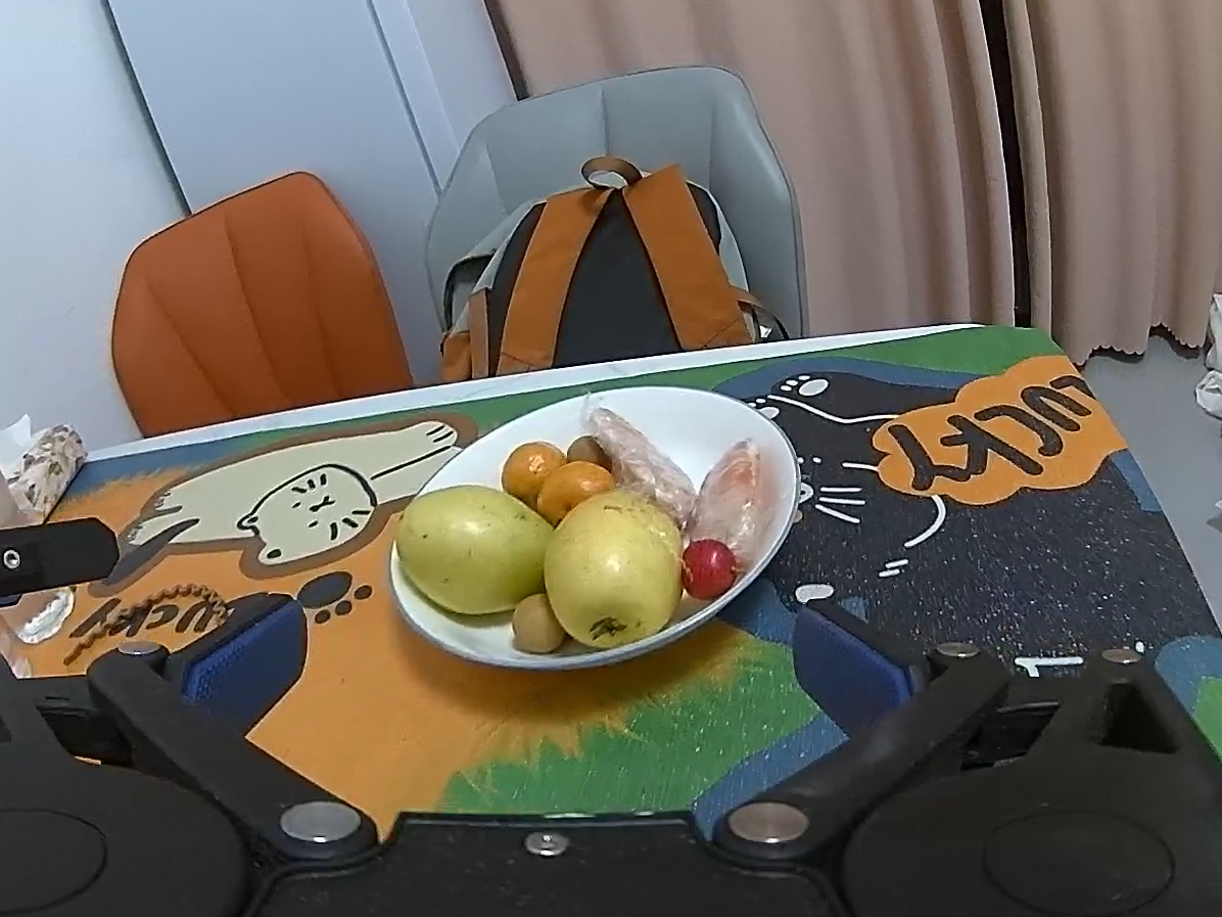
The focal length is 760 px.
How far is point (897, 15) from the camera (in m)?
1.24
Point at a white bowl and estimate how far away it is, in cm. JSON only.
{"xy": [770, 451], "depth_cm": 36.6}
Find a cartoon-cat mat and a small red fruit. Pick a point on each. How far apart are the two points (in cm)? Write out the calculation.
Cartoon-cat mat: pixel (362, 696), depth ≈ 35.7 cm
Small red fruit: pixel (709, 568), depth ≈ 30.7 cm
Difference across the image ≈ 17.8 cm
Depth difference = 35.7 - 30.7 = 5.0 cm
Total distance = √(difference across the image² + depth difference²) = √(17.8² + 5.0²) = 18.5 cm
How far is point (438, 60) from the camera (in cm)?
110.7
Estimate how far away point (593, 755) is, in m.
0.29
